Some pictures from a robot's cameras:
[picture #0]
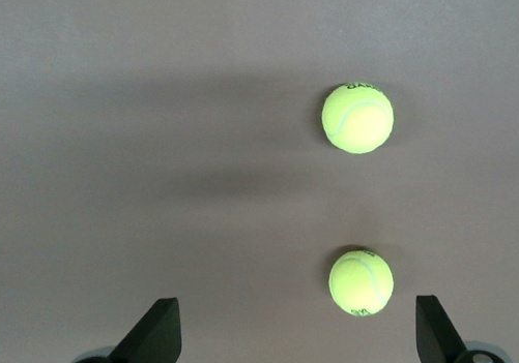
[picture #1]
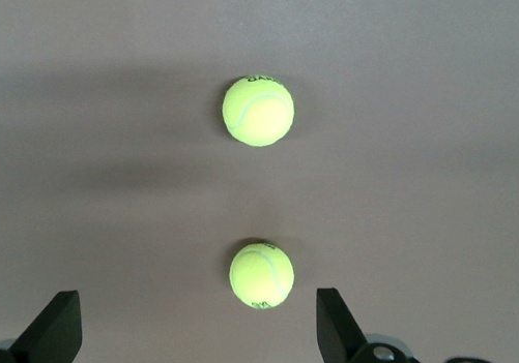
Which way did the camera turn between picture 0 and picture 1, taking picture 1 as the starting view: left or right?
Left.

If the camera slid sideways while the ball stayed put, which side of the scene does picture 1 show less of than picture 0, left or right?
Left.

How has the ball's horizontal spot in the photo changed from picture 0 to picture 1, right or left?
Left.

